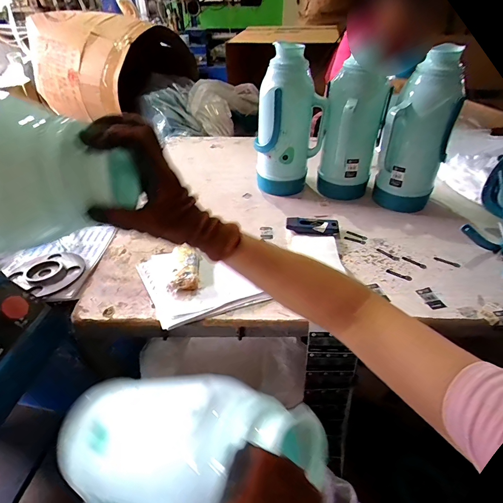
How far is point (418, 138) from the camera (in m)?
0.742
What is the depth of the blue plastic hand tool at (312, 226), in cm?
82.1
